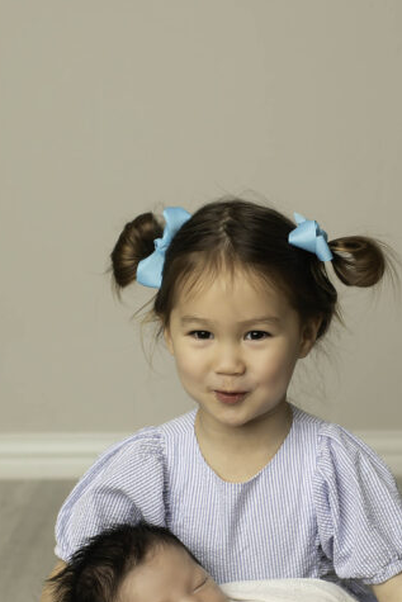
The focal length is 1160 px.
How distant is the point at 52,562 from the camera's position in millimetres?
2054

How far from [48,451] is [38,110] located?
73cm

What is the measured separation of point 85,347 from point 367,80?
2.67ft

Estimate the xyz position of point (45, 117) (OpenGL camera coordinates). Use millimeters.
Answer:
(-318, 374, -2449)

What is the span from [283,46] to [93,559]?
4.66 ft

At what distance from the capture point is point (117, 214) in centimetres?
247

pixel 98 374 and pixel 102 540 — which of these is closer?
pixel 102 540

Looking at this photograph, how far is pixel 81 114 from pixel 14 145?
153 mm

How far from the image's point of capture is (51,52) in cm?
243

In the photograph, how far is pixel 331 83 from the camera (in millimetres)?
2410

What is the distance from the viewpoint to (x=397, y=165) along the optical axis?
7.96ft

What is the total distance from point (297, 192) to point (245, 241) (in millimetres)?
1190

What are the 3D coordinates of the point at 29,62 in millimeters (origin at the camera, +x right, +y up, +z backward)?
(-345, 480, -2433)

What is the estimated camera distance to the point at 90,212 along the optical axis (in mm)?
2472

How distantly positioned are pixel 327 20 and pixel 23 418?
1065 millimetres

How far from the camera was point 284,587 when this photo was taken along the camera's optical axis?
4.20 ft

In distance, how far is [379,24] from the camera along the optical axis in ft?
7.83

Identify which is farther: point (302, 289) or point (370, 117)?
point (370, 117)

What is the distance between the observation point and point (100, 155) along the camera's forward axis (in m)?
2.45

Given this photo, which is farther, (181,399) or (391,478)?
(181,399)

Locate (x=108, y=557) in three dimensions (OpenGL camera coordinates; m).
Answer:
(-0.10, -0.28, -1.26)
